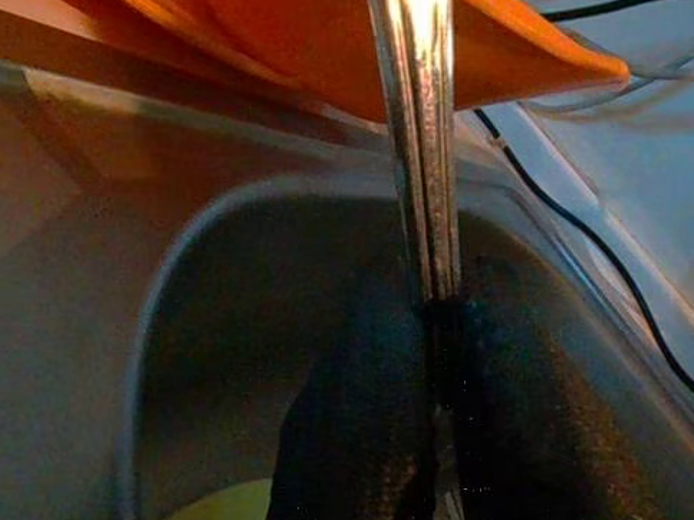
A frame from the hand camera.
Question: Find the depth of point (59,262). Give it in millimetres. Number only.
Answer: 95

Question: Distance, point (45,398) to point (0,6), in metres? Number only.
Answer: 0.096

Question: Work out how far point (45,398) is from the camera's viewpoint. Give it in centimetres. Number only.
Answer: 7.8

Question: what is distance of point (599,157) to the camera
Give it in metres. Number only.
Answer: 0.455

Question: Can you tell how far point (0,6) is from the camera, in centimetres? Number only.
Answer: 12.8

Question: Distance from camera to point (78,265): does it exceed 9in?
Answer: No

